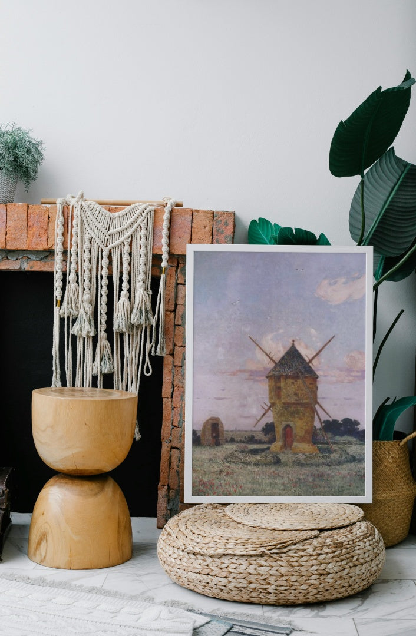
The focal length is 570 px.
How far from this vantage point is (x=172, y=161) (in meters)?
2.41

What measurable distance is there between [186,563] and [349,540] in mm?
476

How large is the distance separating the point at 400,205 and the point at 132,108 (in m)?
1.18

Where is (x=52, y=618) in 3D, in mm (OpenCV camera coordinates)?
(-397, 769, 1449)

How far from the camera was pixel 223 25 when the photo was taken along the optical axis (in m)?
2.41

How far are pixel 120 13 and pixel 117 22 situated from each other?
4 centimetres

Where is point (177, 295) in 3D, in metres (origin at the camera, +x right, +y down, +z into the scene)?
(-0.12, -0.09, 2.24)

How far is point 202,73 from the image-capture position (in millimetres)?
2406

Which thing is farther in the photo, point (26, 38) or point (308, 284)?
point (26, 38)

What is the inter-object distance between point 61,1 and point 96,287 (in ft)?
4.10

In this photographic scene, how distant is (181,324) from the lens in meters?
2.23

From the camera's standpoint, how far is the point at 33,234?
219 centimetres

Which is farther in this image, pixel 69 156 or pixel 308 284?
pixel 69 156

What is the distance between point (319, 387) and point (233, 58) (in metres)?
1.44

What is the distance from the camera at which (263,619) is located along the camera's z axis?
1.53 m

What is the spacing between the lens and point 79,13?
2.42m

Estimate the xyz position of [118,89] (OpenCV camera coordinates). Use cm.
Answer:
(-38, -97, 241)

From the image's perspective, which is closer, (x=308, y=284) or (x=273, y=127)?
(x=308, y=284)

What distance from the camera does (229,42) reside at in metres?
2.40

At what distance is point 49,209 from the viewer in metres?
2.18

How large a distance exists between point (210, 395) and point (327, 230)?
0.92 metres
